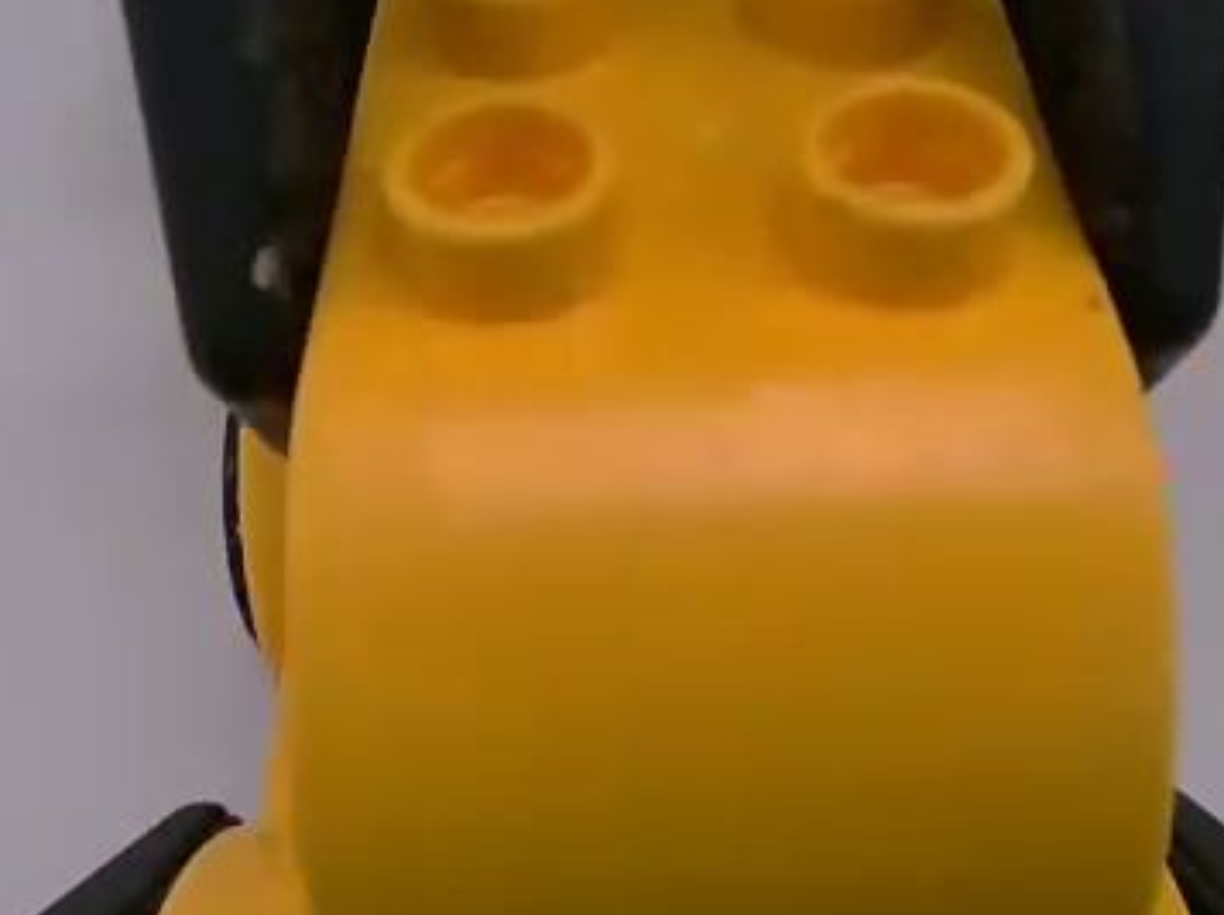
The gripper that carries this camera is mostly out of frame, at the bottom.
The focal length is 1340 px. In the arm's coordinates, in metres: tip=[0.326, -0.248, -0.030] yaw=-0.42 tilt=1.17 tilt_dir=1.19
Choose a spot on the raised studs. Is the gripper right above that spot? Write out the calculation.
Raised studs: at (498, 183)
Where the gripper would land: (677, 872)
Offset right in the picture ≈ -0.004 m
Offset up in the picture ≈ 0.010 m
Picture right, in the arm's axes = (cos(yaw), sin(yaw)) = (cos(-0.42), sin(-0.42)) = (0.913, -0.408)
Picture up, in the arm's axes = (-sin(yaw), cos(yaw)) = (0.408, 0.913)
Move = offset right × picture right + offset up × picture up = -0.004 × (0.913, -0.408) + 0.010 × (0.408, 0.913) = (0.000, 0.011) m
New position = tip + move = (0.326, -0.248) + (0.000, 0.011) = (0.326, -0.237) m
Length of the move = √(0.000² + 0.011²) = 0.011 m
Lined up (within 0.02 m)? 0.011 < 0.02, so yes
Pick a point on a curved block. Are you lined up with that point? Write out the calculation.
Curved block: at (732, 700)
Where the gripper would land: (677, 872)
Offset right in the picture ≈ 0.005 m
Offset up in the picture ≈ -0.012 m, after correcting for the viewing angle (in raw pixels, the point is above the landing spot)
Picture right, in the arm's axes = (cos(yaw), sin(yaw)) = (cos(-0.42), sin(-0.42)) = (0.913, -0.408)
Picture up, in the arm's axes = (-sin(yaw), cos(yaw)) = (0.408, 0.913)
Move = offset right × picture right + offset up × picture up = 0.005 × (0.913, -0.408) + (-0.012) × (0.408, 0.913) = (0.000, -0.013) m
New position = tip + move = (0.326, -0.248) + (0.000, -0.013) = (0.326, -0.261) m
Length of the move = √(0.000² + (-0.013)²) = 0.013 m
Lined up (within 0.02 m)? 0.013 < 0.02, so yes
